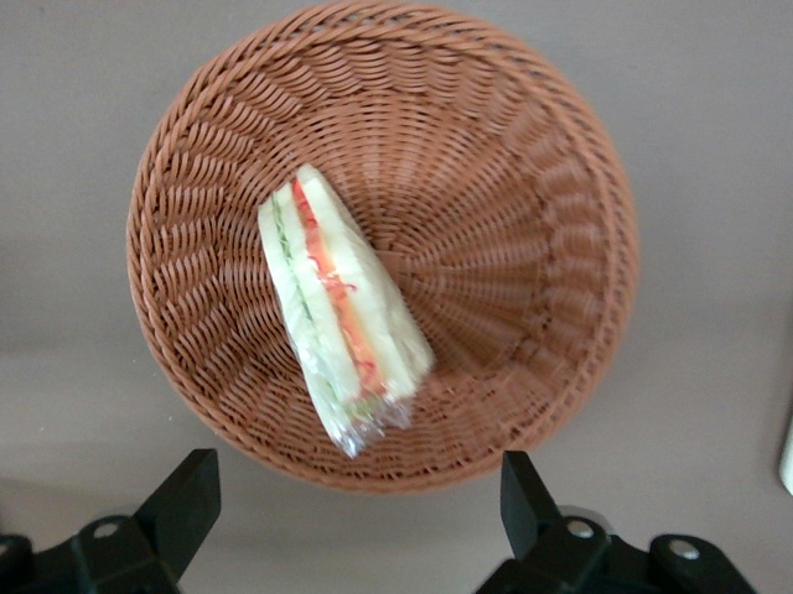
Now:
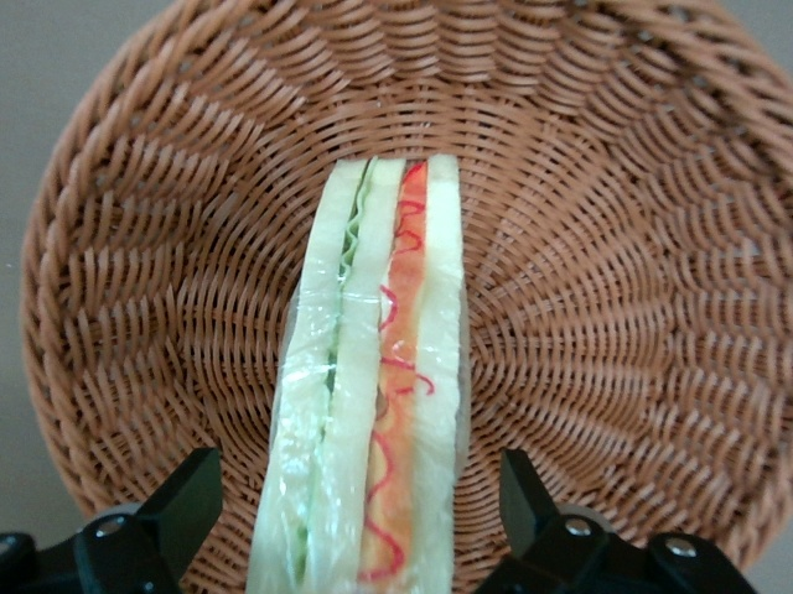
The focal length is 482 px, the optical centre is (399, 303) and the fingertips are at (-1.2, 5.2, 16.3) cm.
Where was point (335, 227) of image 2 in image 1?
[274, 243]
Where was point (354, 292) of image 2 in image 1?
[298, 267]
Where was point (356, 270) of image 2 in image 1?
[293, 256]
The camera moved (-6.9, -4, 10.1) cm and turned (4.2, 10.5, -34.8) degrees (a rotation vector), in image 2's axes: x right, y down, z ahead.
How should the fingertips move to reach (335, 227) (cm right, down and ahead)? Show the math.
Same point in image 1: (274, 243)
Lens distortion: small
With the camera's turn undone = (274, 243) rotated by (-4.2, -10.5, 34.8) degrees = (232, 184)
Shift in x = 232 - 335 = -103 px
Pixels from centre = 232 - 399 = -167 px
Depth = (focal length * move right - pixels from centre * move ahead) / shift = (482 * (-6.9) - (-167) * 10.1) / (-103) = (-3325.8 - (-1686.7)) / (-103) = -1639.1 / (-103) = 15.9 cm
Right of the camera = (x - centre x) * depth / focal length = (335 - 399) * 15.9 / 482 = -2.1 cm
Down from the camera = (y - centre y) * depth / focal length = (227 - 303) * 15.9 / 482 = -2.5 cm
From the fingertips = (right, down, depth) - fingertips = (-2.1, -2.5, 15.9) - (-1.2, 5.2, 16.3) = (-0.9, -7.7, -0.4) cm
Between the fingers? no
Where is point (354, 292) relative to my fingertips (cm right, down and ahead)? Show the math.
Same point in image 1: (298, 267)
Lens distortion: small
With the camera's turn undone = (298, 267) rotated by (-4.2, -10.5, 34.8) degrees = (238, 219)
Shift in x = 238 - 354 = -116 px
Pixels from centre = 238 - 399 = -161 px
Depth = (focal length * move right - pixels from centre * move ahead) / shift = (482 * (-6.9) - (-161) * 10.1) / (-116) = (-3325.8 - (-1626.1)) / (-116) = -1699.7 / (-116) = 14.7 cm
Right of the camera = (x - centre x) * depth / focal length = (354 - 399) * 14.7 / 482 = -1.4 cm
Down from the camera = (y - centre y) * depth / focal length = (292 - 303) * 14.7 / 482 = -0.3 cm
From the fingertips = (right, down, depth) - fingertips = (-1.4, -0.3, 14.7) - (-1.2, 5.2, 16.3) = (-0.2, -5.5, -1.6) cm
Between the fingers? no
